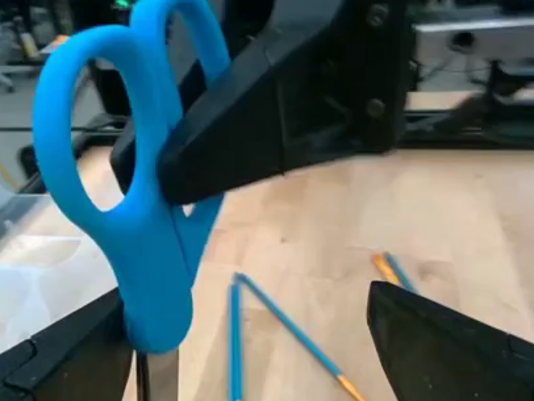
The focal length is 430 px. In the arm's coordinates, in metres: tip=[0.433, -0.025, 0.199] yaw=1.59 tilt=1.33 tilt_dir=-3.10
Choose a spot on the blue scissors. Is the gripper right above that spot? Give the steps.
Blue scissors: pixel (132, 179)
Where the gripper would land: below the picture
Error right in the picture ≈ -0.023 m
Error up in the picture ≈ -0.001 m
Picture right, in the arm's axes = (cos(yaw), sin(yaw)) = (cos(1.59), sin(1.59)) = (-0.019, 1.000)
Picture up, in the arm's axes = (-sin(yaw), cos(yaw)) = (-1.000, -0.019)
Move = error right * picture right + error up * picture up = -0.023 * (-0.019, 1.000) + (-0.001) * (-1.000, -0.019) = (0.001, -0.023) m
Target = tip + move = (0.433, -0.025) + (0.001, -0.023) = (0.434, -0.048) m
Length of the move = sqrt(0.001^2 + (-0.023)^2) = 0.023 m
Lined up (within 0.02 m)? 0.023 >= 0.02, so no
